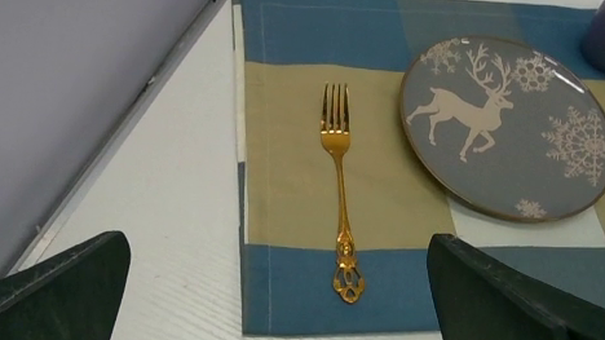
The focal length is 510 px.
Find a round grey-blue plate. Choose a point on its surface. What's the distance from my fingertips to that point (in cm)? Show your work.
Where the fingertips would meet: pixel (278, 241), depth ≈ 14.9 cm
Round grey-blue plate: pixel (502, 123), depth ≈ 49.2 cm
Forward = object depth − fingertip depth = 49.2 − 14.9 = 34.3 cm
Right of the fingertips ≈ 20.6 cm
Down from the fingertips ≈ -7.6 cm
Total distance = √(forward² + right² + down²) = √(34.3² + 20.6² + (-7.6)²) = 40.7 cm
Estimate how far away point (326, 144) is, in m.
0.46
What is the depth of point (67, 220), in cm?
40.8
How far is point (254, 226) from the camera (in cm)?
41.6
